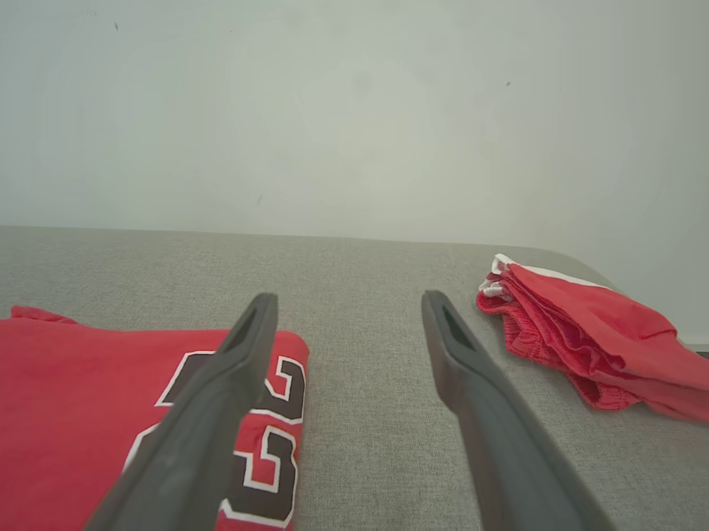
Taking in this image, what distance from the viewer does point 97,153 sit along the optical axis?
59.5 centimetres

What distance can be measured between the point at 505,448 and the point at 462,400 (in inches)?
0.61

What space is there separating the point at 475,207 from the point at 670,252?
1.360 feet

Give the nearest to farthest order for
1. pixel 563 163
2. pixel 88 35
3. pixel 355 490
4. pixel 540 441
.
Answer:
pixel 540 441 < pixel 355 490 < pixel 88 35 < pixel 563 163

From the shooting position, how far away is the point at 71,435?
16.8 centimetres

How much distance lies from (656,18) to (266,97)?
1.913 ft

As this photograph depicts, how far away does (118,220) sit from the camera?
643 millimetres

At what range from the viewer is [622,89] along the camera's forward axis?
567mm

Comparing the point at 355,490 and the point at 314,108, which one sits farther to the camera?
the point at 314,108

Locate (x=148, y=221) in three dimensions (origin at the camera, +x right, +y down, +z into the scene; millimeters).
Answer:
(-358, -76, 646)

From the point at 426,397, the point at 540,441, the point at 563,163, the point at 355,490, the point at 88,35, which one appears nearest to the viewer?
the point at 540,441

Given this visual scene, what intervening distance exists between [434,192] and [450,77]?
0.172 m

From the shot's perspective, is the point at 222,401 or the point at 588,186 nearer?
the point at 222,401

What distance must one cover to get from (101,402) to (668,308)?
985mm

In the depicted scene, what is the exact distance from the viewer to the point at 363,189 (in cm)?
63.0

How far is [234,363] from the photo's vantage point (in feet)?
0.271

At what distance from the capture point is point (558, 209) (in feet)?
2.126

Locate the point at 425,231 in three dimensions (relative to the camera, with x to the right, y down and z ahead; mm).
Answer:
(128, -62, 662)

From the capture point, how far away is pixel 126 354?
0.218 metres

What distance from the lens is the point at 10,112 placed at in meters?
0.563

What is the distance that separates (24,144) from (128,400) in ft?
2.045

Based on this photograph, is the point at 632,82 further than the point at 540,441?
Yes

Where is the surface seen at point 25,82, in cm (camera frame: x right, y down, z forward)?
(-48.8, -27.1, 54.8)
